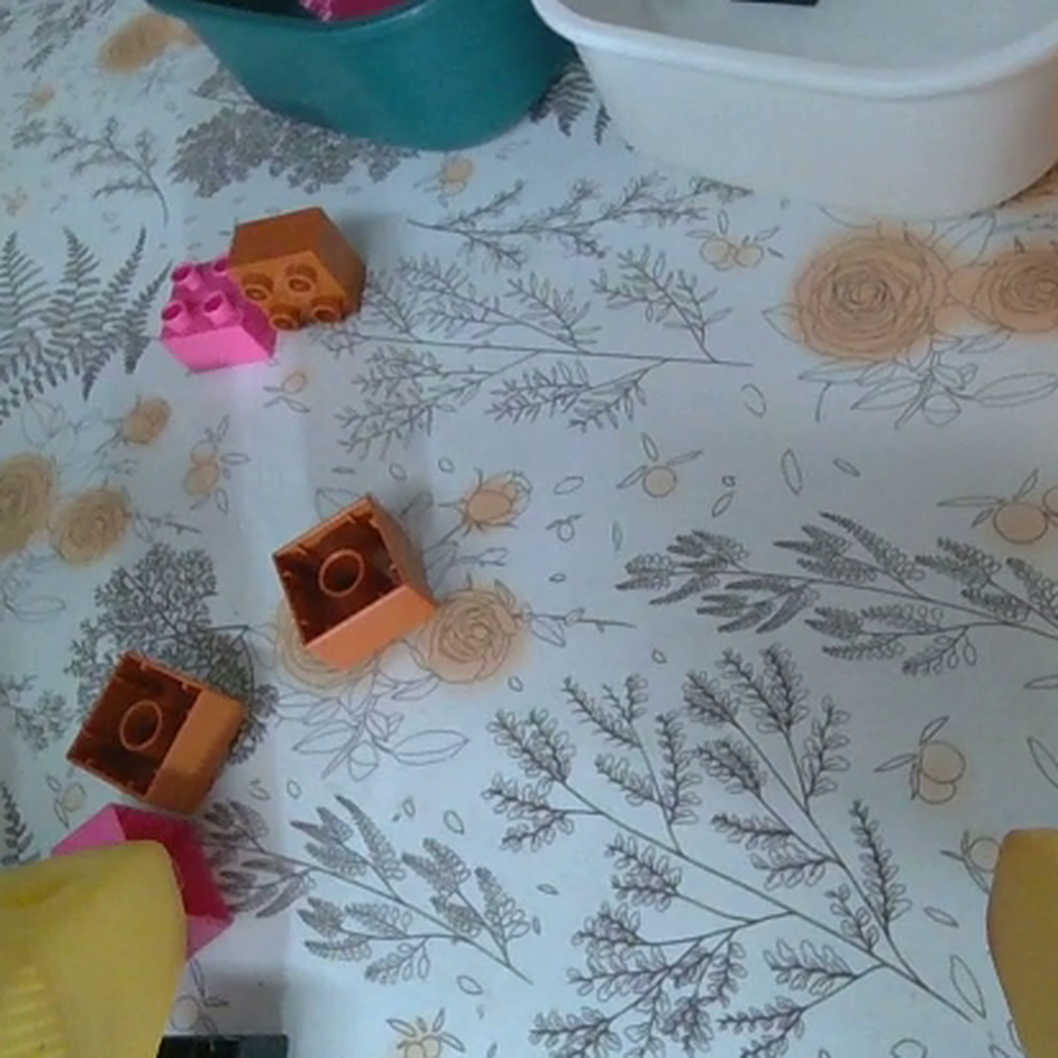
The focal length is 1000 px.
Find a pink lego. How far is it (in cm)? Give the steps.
Position in the image: (216, 329)
Opposite edges: (208, 264), (223, 368)
Apparent size = sqrt((223 - 208)^2 + (368 - 264)^2) = 105 px
Real size ≈ 3.5 cm
Depth = focal length * real size / apparent size = 1000 * 3.5 / 105 = 33.3 cm
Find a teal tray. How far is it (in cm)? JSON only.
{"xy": [444, 70], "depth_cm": 31.0}
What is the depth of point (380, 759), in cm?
25.9
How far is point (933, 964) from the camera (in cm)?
20.1
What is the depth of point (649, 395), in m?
0.282
